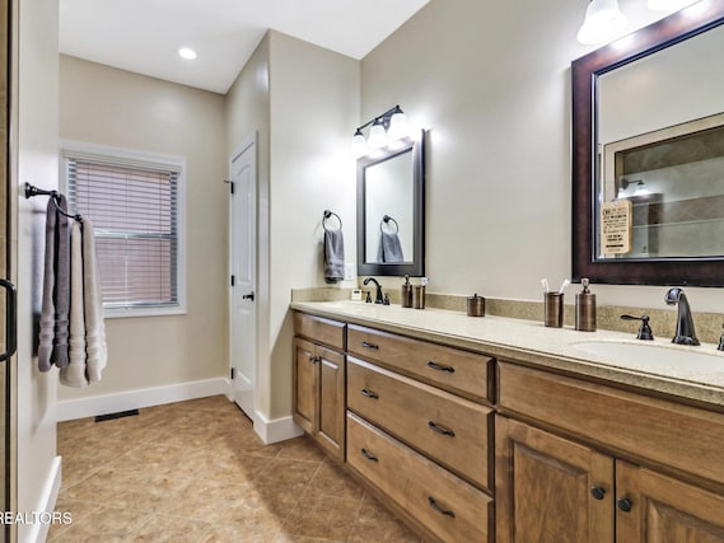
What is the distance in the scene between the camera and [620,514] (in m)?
0.87

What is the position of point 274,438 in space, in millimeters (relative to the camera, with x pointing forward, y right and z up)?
(2520, -597, -1133)

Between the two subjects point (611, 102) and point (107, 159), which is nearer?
point (611, 102)

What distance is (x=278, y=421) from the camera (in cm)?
254

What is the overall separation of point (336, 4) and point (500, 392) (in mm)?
2366

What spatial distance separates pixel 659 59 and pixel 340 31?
193 cm

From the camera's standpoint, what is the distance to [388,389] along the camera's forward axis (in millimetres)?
1639

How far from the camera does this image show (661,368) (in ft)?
2.79

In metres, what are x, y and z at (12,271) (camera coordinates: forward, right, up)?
(1.17, -1.10, 0.00)

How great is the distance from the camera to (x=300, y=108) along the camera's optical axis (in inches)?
103

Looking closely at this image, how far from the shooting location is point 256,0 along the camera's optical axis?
7.34 feet

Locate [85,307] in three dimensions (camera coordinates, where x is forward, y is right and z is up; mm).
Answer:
(1622, -1205, -156)

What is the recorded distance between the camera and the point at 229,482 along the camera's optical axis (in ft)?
6.74

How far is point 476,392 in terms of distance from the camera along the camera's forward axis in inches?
48.3

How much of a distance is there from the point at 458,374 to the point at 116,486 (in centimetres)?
198

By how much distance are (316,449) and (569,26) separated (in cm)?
264

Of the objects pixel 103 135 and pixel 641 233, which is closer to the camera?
pixel 641 233

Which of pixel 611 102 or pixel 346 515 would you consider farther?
pixel 346 515

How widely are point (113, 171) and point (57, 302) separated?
195 cm

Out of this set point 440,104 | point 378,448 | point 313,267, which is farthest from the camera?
point 313,267

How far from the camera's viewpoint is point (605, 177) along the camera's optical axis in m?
1.44

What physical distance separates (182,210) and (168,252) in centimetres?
39

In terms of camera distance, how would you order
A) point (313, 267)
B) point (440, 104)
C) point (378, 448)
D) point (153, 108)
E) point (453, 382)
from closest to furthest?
point (453, 382)
point (378, 448)
point (440, 104)
point (313, 267)
point (153, 108)
